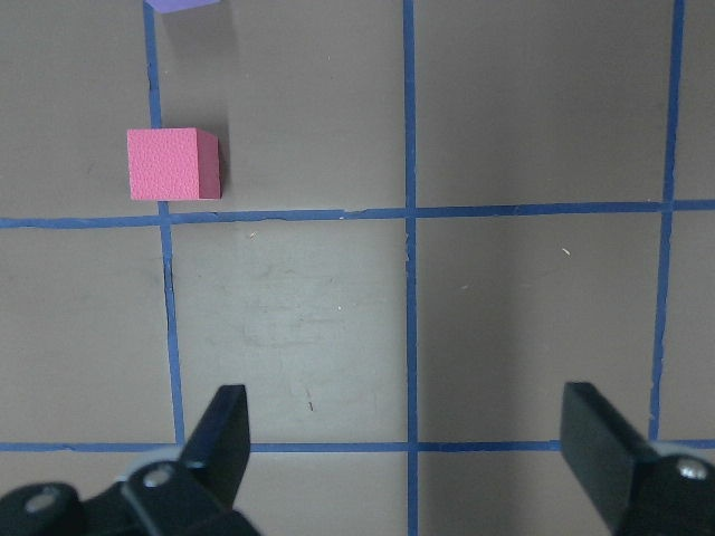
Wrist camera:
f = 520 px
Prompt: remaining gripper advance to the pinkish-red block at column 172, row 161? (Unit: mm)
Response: 299 millimeters.

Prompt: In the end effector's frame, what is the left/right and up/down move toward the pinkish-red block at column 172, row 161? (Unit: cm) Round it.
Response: Left 18 centimeters; up 7 centimeters.

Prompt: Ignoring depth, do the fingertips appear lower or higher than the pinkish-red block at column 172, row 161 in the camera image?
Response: Lower.

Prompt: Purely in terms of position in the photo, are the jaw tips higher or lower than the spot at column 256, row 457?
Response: Higher.

